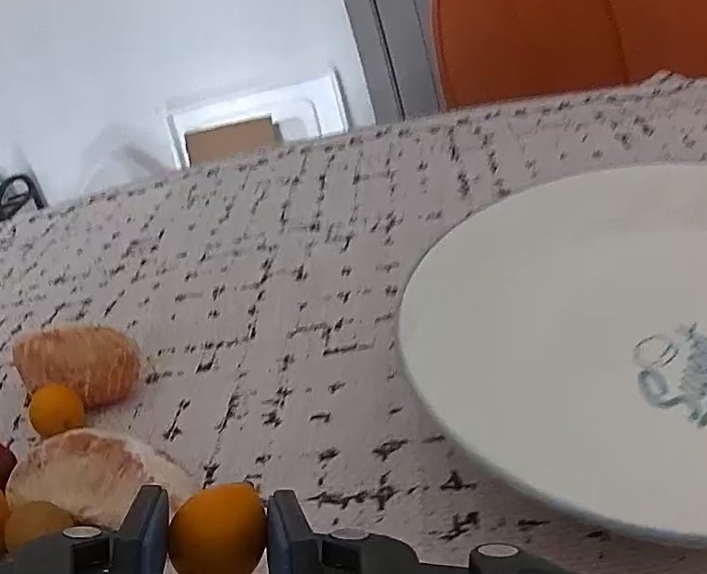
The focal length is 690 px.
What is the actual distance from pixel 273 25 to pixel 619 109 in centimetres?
136.2

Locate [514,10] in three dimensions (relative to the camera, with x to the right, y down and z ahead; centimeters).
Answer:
(18.4, -30.0, 69.7)

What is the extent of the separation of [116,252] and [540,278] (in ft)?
0.952

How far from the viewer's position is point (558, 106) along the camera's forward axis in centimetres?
49.1

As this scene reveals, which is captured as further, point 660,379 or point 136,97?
point 136,97

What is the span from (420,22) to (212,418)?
1.541 meters

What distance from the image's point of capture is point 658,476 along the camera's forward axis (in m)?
0.188

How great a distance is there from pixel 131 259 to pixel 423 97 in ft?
4.604

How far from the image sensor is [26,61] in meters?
1.699

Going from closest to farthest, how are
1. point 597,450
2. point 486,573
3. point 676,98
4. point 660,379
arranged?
point 486,573 < point 597,450 < point 660,379 < point 676,98

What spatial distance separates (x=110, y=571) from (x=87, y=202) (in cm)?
53.3

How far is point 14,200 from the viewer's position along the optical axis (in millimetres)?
1777

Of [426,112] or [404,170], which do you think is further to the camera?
[426,112]

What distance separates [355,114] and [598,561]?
1661 mm

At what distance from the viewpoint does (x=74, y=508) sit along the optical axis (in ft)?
0.719

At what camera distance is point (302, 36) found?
166.4 centimetres

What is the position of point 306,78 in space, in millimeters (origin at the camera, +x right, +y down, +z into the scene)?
(-108, -537, 1718)

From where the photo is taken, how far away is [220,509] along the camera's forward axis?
12.0 cm

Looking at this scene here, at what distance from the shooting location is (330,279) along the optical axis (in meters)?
0.335

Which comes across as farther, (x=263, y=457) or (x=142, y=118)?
(x=142, y=118)

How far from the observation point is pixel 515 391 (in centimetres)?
23.0

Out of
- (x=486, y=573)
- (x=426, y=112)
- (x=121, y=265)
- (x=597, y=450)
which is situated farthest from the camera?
(x=426, y=112)

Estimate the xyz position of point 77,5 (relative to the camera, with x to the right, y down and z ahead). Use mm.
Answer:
(-701, -769, 1625)
